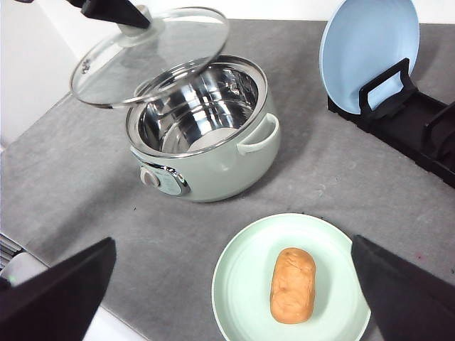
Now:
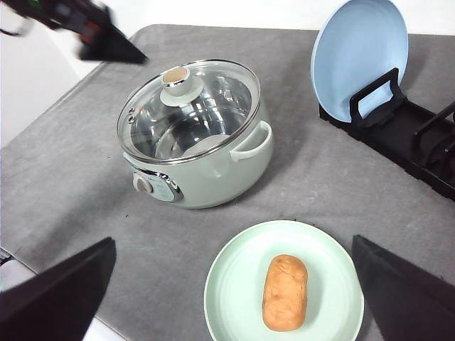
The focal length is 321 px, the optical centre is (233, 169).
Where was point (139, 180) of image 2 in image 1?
[146, 174]
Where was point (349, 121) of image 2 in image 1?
[358, 112]
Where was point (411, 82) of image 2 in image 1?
[422, 73]
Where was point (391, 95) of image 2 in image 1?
[401, 86]
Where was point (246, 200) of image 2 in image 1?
[253, 194]
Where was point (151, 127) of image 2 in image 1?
[158, 121]
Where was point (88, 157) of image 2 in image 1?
[96, 151]
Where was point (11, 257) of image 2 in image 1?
[22, 250]
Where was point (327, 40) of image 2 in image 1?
[335, 31]
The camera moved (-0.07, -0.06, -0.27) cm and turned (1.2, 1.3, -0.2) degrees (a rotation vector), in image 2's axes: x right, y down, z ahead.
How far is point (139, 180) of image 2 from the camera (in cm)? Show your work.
In image 1: (146, 174)
Lens distortion: small
With the camera's turn undone = (146, 174) rotated by (-1.2, -1.3, 0.2) degrees = (138, 180)
Disparity in x = 138 - 139 = -1 px, too small to triangulate
Estimated depth ≈ 49.0 cm
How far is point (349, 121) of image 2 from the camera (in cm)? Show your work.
In image 1: (358, 112)
Lens distortion: small
With the camera's turn undone = (358, 112) rotated by (-1.2, -1.3, 0.2) degrees = (349, 120)
Disparity in y = 120 - 121 = -1 px, too small to triangulate
Estimated depth ≈ 55.6 cm
